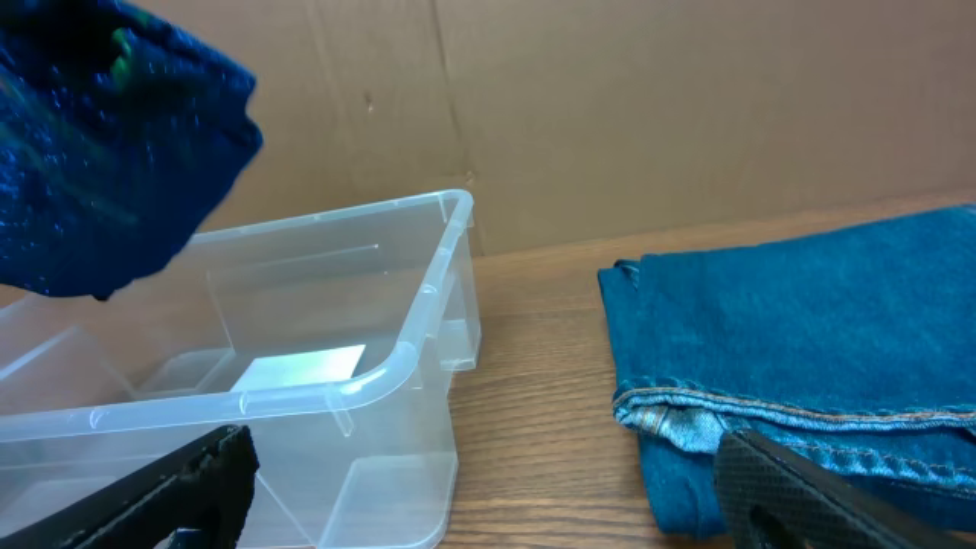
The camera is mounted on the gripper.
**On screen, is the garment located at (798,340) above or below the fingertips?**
The garment located at (798,340) appears above the fingertips in the photo.

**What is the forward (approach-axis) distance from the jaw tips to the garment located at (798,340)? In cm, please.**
It's 19.5 cm.

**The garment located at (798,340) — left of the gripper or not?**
no

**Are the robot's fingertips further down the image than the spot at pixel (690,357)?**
Yes.

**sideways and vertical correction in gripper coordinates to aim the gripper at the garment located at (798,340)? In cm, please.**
Move 19.8 cm right and 9.7 cm down.

